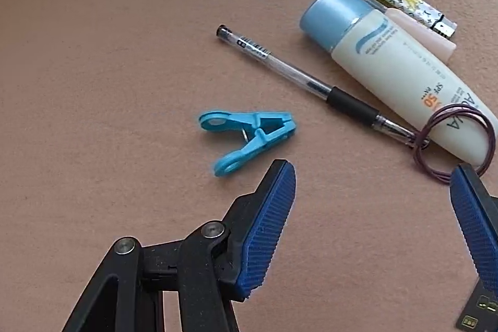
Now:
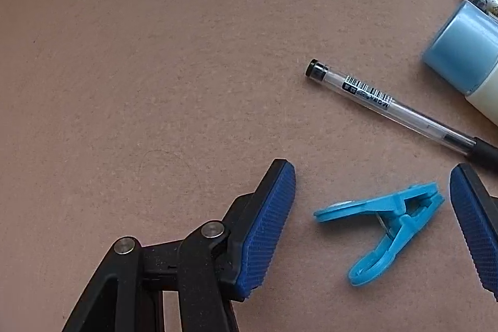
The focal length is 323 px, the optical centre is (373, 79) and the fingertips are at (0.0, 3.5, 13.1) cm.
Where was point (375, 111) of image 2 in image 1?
[258, 61]
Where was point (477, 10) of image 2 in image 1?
out of view
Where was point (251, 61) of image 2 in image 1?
[181, 26]
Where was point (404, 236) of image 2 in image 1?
[255, 144]
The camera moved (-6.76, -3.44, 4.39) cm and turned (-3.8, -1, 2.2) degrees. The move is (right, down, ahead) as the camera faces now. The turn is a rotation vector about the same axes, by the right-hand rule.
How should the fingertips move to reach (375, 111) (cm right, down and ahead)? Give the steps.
Match in image 1: (258, 61)
Lens distortion: small
Without the rotation = (258, 61) rotated by (3.8, 1, -2.2) degrees = (263, 44)
Disparity in x = 263 - 375 = -112 px
Pixels from centre = 263 - 373 = -110 px
Depth = (focal length * move right - pixels from centre * move ahead) / disparity = (323 * (-6.76) - (-110) * 4.39) / (-112) = (-2183.48 - (-482.9)) / (-112) = -1700.58 / (-112) = 15.2 cm
Right of the camera = (x - centre x) * depth / focal length = (375 - 373) * 15.2 / 323 = 0.1 cm
Down from the camera = (y - centre y) * depth / focal length = (111 - 79) * 15.2 / 323 = 1.5 cm
From the fingertips = (right, down, depth) - fingertips = (0.1, 1.5, 15.2) - (0.0, 3.5, 13.1) = (0.1, -2.0, 2.1) cm
Between the fingers? no
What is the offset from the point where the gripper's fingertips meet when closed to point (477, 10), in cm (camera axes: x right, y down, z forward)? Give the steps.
Match in image 1: out of view, so can't triangulate
Estimated depth ~ 15.1 cm
Right of the camera ~ 5.1 cm
Down from the camera ~ -3.4 cm
From the fingertips = (right, down, depth) - fingertips = (5.1, -3.4, 15.1) - (0.0, 3.5, 13.1) = (5.1, -6.9, 2.0) cm
Between the fingers? no
